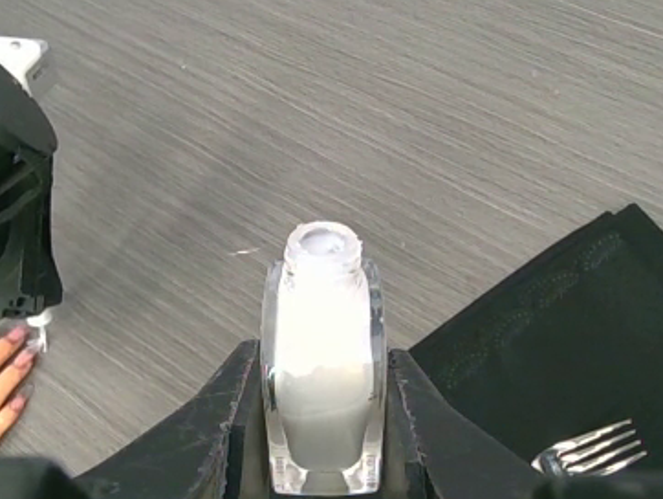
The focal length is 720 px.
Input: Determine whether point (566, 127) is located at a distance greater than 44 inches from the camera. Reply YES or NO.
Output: NO
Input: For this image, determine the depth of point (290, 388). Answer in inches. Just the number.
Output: 4.6
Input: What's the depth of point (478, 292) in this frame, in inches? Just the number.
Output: 18.0
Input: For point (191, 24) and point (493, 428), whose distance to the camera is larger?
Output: point (191, 24)
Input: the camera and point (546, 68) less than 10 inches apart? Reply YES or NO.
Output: NO
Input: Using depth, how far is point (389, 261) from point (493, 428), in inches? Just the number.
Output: 5.1
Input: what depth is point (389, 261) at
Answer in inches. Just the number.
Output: 18.9
